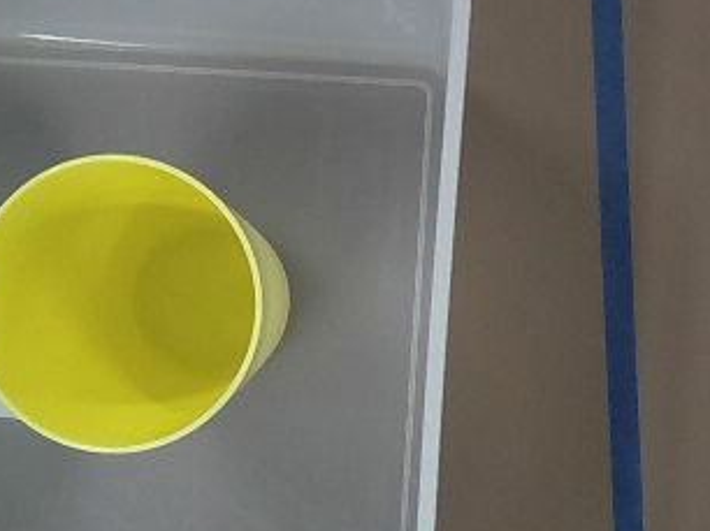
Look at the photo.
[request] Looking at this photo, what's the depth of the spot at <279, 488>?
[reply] 36 cm
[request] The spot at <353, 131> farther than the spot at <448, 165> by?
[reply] 10 cm
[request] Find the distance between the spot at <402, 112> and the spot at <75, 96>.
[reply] 11 cm
